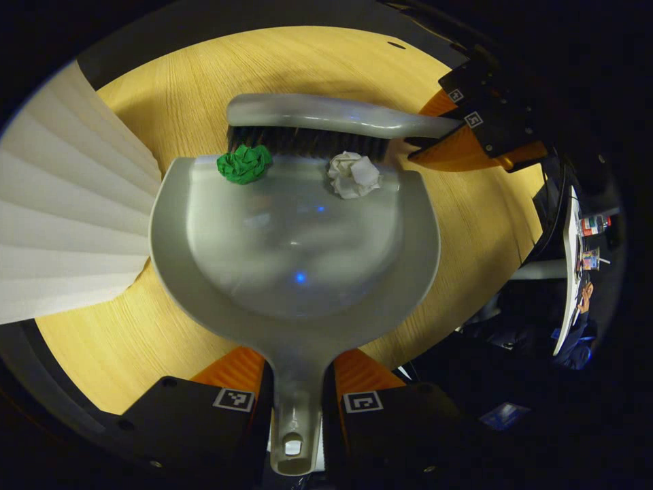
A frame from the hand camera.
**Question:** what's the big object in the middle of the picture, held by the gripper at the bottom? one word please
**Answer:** dustpan

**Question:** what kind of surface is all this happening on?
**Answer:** a light wooden tabletop

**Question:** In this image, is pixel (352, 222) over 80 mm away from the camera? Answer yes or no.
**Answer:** Yes.

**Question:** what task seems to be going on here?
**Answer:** crumpled bits of paper are being swept up with a brush.

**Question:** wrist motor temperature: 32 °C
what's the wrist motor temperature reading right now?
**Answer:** 32 °C

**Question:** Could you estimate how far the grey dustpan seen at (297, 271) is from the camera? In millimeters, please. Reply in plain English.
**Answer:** Somewhere near 142 mm.

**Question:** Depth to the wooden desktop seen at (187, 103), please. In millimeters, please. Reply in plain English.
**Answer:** It's 152 mm away.

